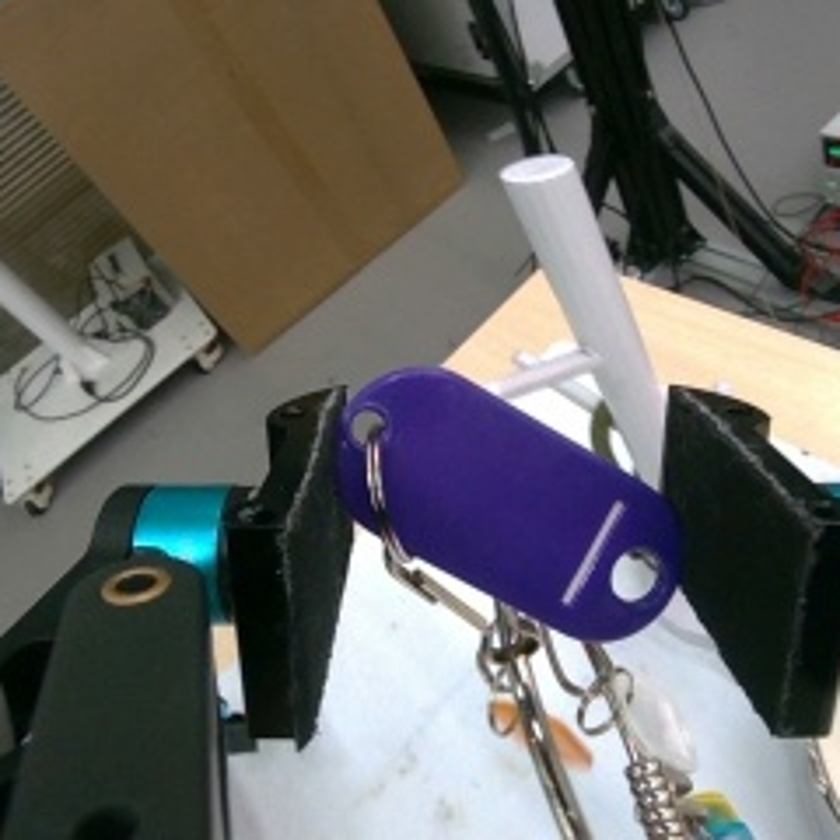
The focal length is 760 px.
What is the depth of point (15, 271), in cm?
208.7
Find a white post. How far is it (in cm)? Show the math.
Pixel: (589, 295)
Endpoints: (573, 331), (627, 307)
Apparent size = sqrt((627 - 573)**2 + (331 - 307)**2) = 59 px
Real size ~ 1.8 cm
Distance = focal length * real size / apparent size = 760 * 1.8 / 59 = 23.2 cm
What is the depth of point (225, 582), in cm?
7.6
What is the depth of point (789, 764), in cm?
32.2
